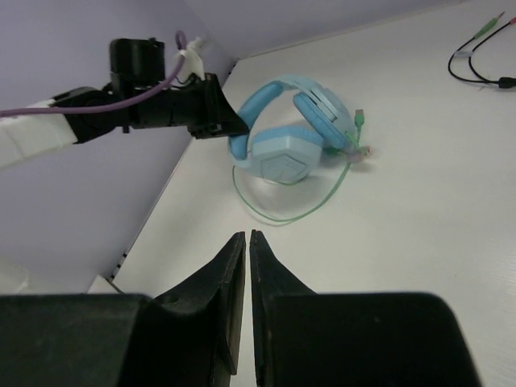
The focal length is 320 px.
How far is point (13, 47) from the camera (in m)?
0.64
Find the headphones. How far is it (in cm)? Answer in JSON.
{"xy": [284, 155], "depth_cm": 43.8}
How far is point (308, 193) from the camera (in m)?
0.53
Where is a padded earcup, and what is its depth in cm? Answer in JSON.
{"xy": [305, 105], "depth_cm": 45.9}
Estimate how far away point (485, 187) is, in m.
0.37
